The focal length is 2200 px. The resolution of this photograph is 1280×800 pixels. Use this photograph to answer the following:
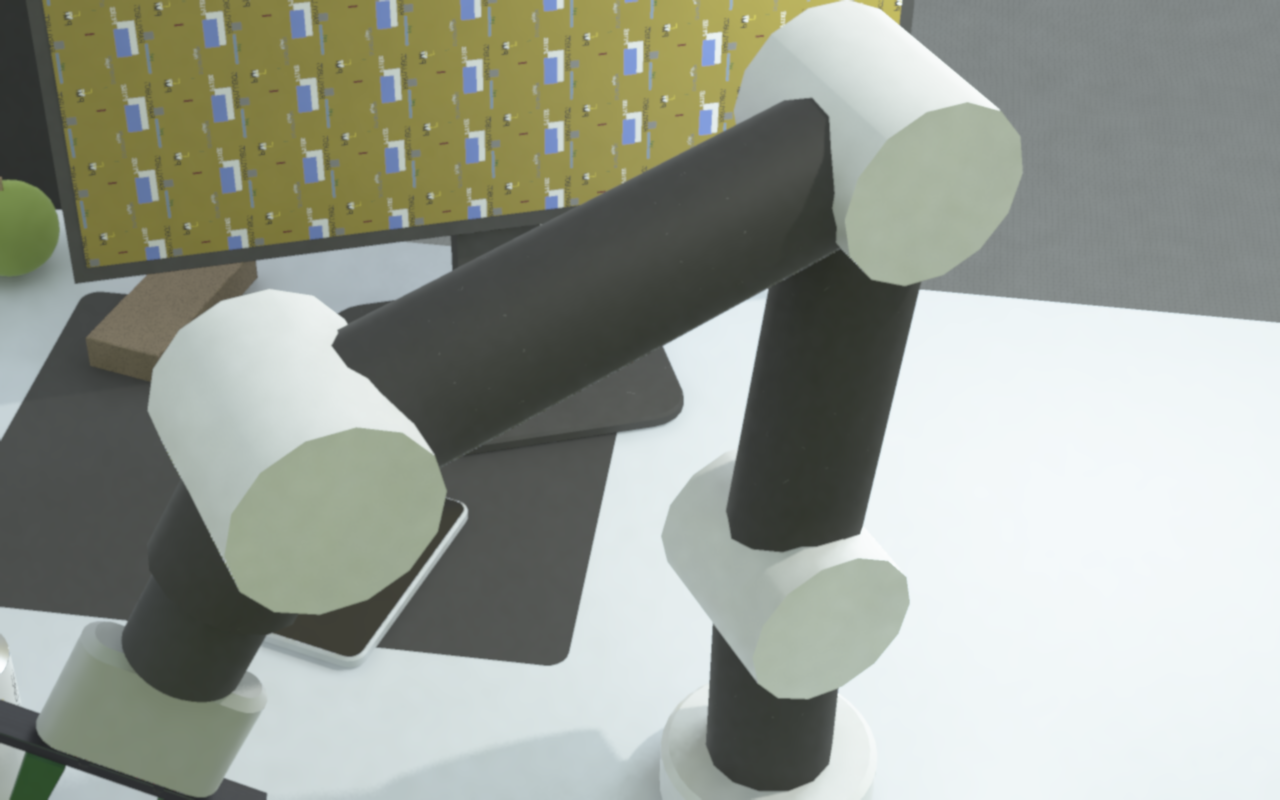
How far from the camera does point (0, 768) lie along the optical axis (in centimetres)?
111.8

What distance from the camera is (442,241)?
9.472ft

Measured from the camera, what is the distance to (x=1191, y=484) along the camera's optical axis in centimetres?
142.1

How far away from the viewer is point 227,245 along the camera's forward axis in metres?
1.378

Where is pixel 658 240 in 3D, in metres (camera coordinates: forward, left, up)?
(0.895, -0.008, 0.065)

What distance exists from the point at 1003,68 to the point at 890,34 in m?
2.375

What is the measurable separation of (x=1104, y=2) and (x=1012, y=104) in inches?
14.32

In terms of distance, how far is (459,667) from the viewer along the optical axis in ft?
4.199

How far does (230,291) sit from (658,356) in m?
0.306

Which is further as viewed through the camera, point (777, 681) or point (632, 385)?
point (632, 385)

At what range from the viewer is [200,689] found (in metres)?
0.905

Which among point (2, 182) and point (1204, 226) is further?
point (1204, 226)

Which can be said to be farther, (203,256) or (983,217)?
(203,256)

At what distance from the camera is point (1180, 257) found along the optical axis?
289.2 cm

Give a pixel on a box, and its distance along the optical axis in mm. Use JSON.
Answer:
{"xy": [161, 315], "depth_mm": 1499}

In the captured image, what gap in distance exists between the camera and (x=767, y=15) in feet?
4.513

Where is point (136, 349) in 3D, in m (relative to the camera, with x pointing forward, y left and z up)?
(1.469, 0.336, 0.034)

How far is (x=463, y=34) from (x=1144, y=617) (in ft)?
1.770
